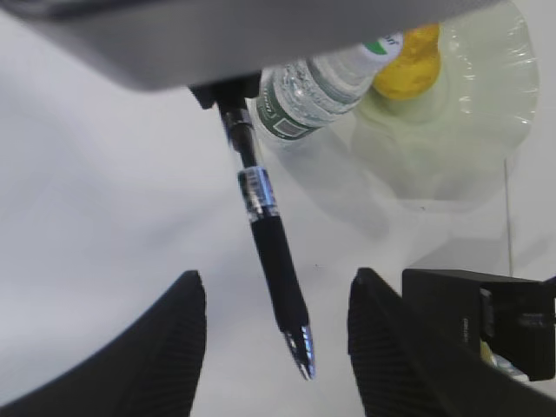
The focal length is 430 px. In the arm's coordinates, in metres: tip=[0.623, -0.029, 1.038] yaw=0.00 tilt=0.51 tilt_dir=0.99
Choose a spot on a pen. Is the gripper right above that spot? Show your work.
Pen: pixel (269, 234)
Where the gripper would land: (182, 220)
Gap right in the image: about 0.011 m
Gap up in the image: about 0.009 m (as if seen from straight overhead; perspective puts the point's pixel below the landing spot)
Image right, in the arm's axes = (cos(yaw), sin(yaw)) = (cos(0.00), sin(0.00)) = (1.000, 0.000)
Image up, in the arm's axes = (-sin(yaw), cos(yaw)) = (0.000, 1.000)
Move = gap right * image right + gap up * image up = 0.011 * (1.000, 0.000) + 0.009 * (0.000, 1.000) = (0.011, 0.009) m
Target = tip + move = (0.623, -0.029) + (0.011, 0.009) = (0.634, -0.020) m
Distance to move = sqrt(0.011^2 + 0.009^2) = 0.014 m
Lined up (within 0.02 m)? 0.014 < 0.02, so yes
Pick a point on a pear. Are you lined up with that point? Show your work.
Pear: pixel (410, 70)
Where the gripper would land: (182, 220)
Gap right in the image: about 0.194 m
Gap up in the image: about 0.131 m
Image right, in the arm's axes = (cos(yaw), sin(yaw)) = (cos(0.00), sin(0.00)) = (1.000, 0.000)
Image up, in the arm's axes = (-sin(yaw), cos(yaw)) = (0.000, 1.000)
Move = gap right * image right + gap up * image up = 0.194 * (1.000, 0.000) + 0.131 * (0.000, 1.000) = (0.194, 0.131) m
Target = tip + move = (0.623, -0.029) + (0.194, 0.131) = (0.817, 0.102) m
Distance to move = sqrt(0.194^2 + 0.131^2) = 0.234 m
Lined up (within 0.02 m)? 0.234 >= 0.02, so no
